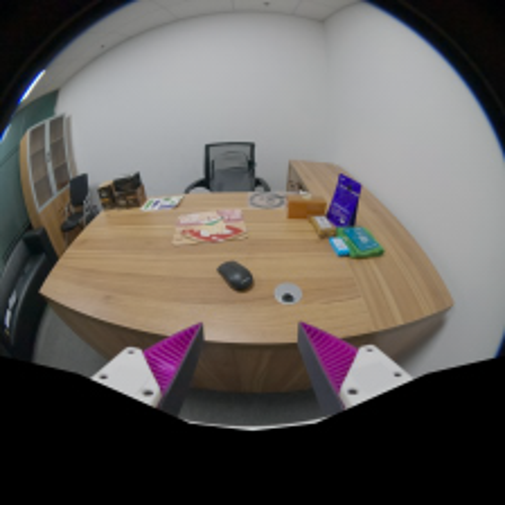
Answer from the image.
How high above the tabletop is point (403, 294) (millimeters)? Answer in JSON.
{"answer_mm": 0}
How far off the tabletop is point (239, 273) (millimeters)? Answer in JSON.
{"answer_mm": 30}
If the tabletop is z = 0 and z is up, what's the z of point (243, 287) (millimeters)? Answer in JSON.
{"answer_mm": 15}
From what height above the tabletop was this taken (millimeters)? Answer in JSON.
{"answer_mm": 387}
